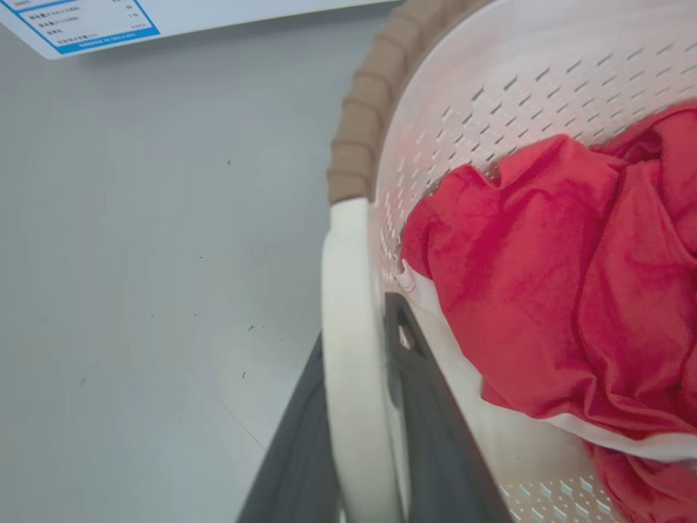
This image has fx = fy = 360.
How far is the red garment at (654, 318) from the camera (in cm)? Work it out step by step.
Actual span ≈ 14.0 cm
Endpoints: (609, 142), (683, 432)
Apparent span = √((683 - 609)² + (432 - 142)²) = 299 px
Depth = focal length · actual span / apparent span = 360 · 14.0 / 299 = 16.9 cm
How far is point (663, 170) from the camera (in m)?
0.16
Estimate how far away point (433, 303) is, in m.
0.17
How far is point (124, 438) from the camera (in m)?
0.23
